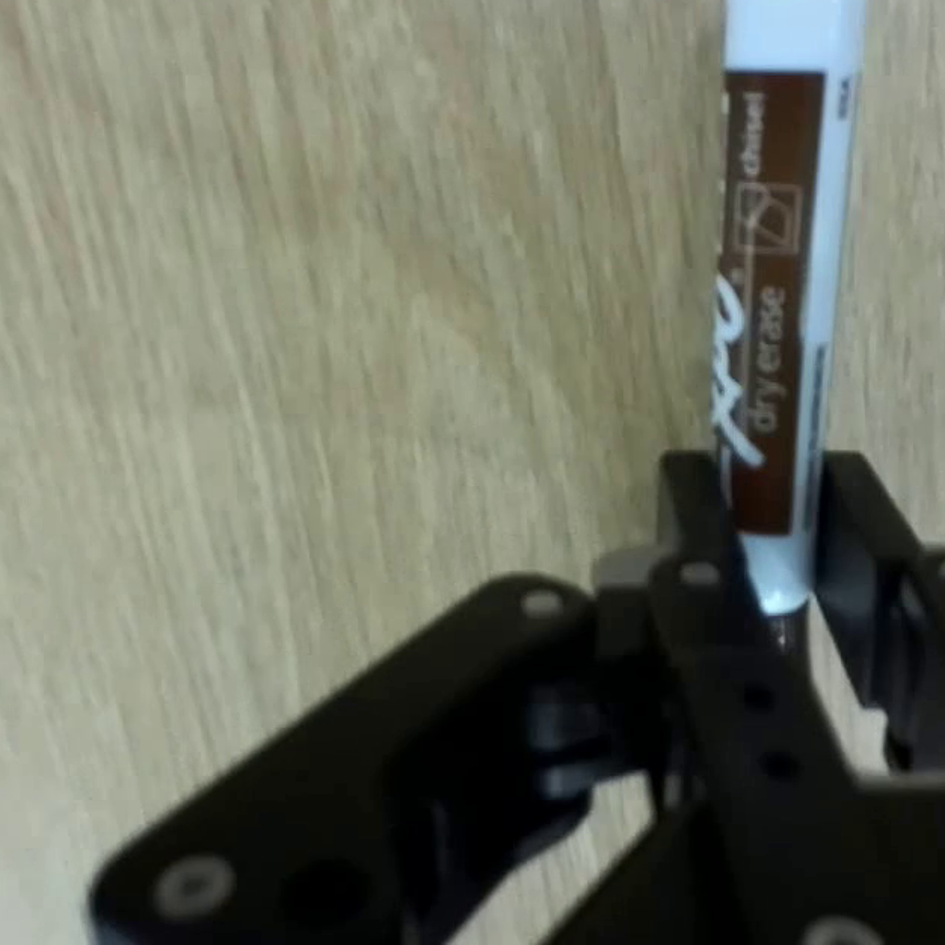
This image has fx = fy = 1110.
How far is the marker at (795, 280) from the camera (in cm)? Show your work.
Actual span ≈ 1.6 cm
Edges: (717, 275), (839, 283)
Apparent span = √((839 - 717)² + (283 - 275)²) = 122 px
Depth = focal length · actual span / apparent span = 1110 · 1.6 / 122 = 14.6 cm
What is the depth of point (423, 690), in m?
0.105
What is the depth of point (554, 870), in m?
0.205
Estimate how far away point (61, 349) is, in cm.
17.7
